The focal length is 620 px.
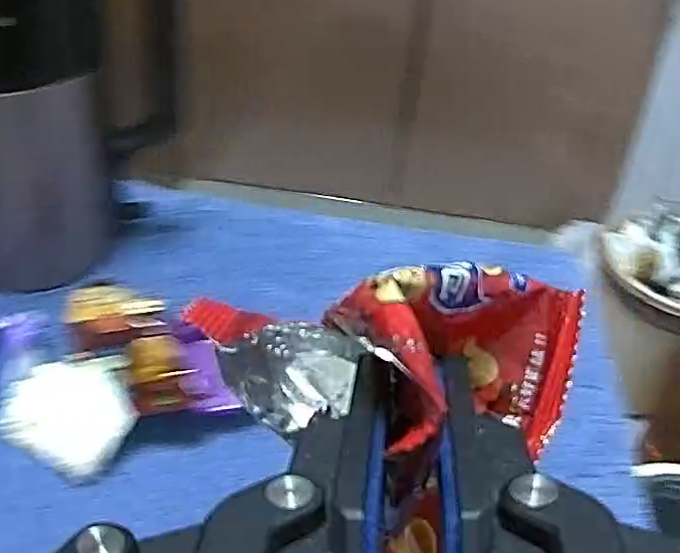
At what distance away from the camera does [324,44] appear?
108.6cm

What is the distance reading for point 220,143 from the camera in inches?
49.02

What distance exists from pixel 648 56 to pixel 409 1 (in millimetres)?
469

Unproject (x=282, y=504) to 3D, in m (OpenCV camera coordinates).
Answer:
(-0.008, 0.031, 0.081)

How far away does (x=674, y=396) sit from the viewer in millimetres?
816

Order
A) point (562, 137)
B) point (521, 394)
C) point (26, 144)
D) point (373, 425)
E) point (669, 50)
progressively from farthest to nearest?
point (562, 137) > point (669, 50) > point (26, 144) > point (521, 394) > point (373, 425)

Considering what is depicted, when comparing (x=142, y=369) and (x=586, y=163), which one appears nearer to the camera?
(x=142, y=369)

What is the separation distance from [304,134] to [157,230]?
0.727 metres

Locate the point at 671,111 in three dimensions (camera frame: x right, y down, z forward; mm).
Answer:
(587, -286, 954)

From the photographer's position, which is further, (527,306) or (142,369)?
(142,369)

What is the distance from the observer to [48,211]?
0.430m

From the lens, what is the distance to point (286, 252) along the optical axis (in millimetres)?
523

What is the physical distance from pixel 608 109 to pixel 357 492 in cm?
117.9

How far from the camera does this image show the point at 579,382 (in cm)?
42.2

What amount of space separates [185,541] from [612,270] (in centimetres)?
90.9

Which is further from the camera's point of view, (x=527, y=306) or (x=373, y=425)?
(x=527, y=306)

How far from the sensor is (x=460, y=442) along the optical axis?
0.094 meters

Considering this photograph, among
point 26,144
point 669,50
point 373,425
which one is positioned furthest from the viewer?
point 669,50

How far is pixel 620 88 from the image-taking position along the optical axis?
3.459 ft

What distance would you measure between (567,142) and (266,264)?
0.848 meters

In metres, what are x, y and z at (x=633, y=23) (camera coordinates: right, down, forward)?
(0.535, -0.459, 0.971)

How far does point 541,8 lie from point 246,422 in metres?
0.927

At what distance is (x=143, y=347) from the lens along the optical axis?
362 mm
